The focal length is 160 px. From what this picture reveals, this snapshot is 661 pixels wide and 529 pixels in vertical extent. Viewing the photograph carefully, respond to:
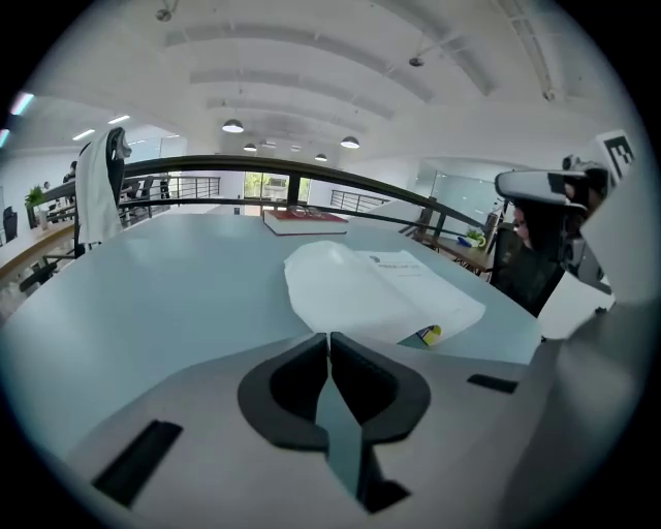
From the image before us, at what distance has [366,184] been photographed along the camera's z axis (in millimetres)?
876

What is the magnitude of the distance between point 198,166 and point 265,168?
0.35 metres

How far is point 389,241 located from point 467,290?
36.6 cm

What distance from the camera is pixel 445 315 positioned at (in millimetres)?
235

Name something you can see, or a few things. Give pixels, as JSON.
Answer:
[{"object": "open book", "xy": [372, 289]}]

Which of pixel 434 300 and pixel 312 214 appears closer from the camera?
pixel 434 300

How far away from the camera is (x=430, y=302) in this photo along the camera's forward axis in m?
0.26

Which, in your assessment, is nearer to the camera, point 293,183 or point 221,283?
point 221,283

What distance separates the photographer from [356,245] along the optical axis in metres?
0.52

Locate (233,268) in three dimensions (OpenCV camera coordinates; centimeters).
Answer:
(-18.7, 1.3, 27.3)

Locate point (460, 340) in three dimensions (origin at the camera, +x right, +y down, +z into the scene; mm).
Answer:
(206, 126, 188)

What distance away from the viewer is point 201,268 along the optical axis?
0.25 m

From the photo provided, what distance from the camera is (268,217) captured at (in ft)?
1.65

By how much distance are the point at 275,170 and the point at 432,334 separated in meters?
0.88

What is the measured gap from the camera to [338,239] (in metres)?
0.55

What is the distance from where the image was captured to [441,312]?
9.49 inches

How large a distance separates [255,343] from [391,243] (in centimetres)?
60.7

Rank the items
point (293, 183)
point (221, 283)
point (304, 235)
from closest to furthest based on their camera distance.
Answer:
1. point (221, 283)
2. point (304, 235)
3. point (293, 183)
